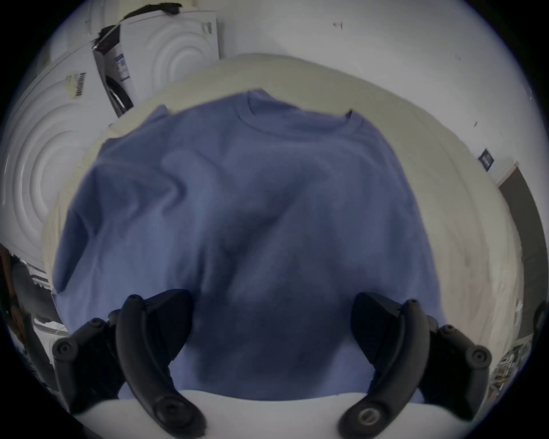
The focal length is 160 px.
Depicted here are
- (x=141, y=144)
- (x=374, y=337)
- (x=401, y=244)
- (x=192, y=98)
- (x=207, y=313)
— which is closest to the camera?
(x=374, y=337)

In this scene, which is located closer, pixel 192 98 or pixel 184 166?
pixel 184 166

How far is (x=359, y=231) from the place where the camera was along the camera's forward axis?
124 mm

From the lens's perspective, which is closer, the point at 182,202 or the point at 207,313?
the point at 207,313

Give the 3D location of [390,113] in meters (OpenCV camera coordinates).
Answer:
(0.273, -0.251, 0.263)

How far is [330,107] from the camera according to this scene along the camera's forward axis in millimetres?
223

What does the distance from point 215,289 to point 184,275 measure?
1.02 inches

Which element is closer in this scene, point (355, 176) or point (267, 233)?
point (267, 233)

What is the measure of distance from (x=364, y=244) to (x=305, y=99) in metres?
0.260

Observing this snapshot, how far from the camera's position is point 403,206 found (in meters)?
0.138

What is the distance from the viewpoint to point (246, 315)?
3.73 inches

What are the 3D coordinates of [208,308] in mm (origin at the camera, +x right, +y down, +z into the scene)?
(-45, 61, 95)

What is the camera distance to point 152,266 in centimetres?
10.1

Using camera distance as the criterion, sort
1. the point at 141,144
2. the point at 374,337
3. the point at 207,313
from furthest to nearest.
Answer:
the point at 141,144, the point at 207,313, the point at 374,337

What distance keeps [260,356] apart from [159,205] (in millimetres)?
143

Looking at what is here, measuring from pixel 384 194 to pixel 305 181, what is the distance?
0.286ft

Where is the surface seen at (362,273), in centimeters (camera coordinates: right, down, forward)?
(6.7, 4.0, 10.8)

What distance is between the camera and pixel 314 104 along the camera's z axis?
0.726 feet

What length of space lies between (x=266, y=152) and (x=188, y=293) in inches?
5.69

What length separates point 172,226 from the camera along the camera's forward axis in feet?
0.377

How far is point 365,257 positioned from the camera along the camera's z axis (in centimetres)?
11.4

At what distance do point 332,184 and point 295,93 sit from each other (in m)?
0.226

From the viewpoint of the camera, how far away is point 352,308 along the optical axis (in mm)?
97
